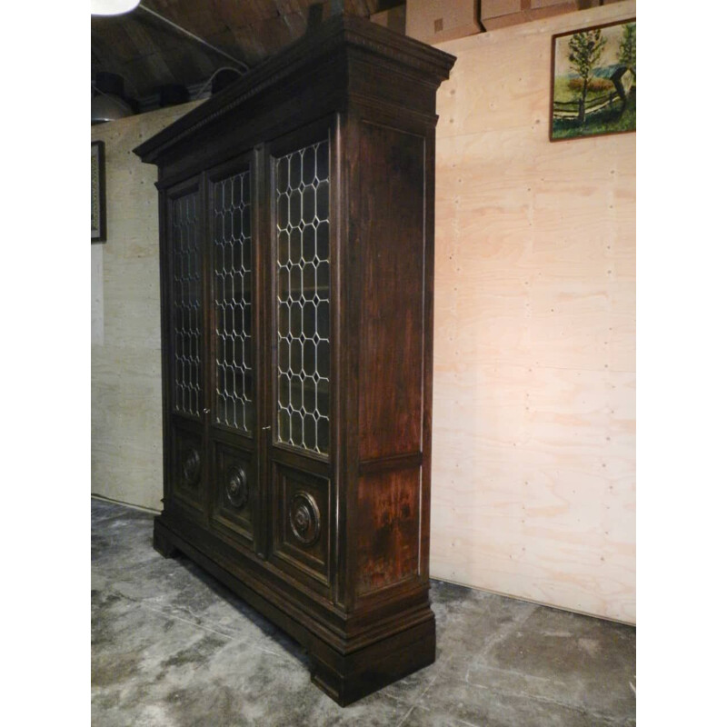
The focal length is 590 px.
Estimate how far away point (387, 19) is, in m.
3.06
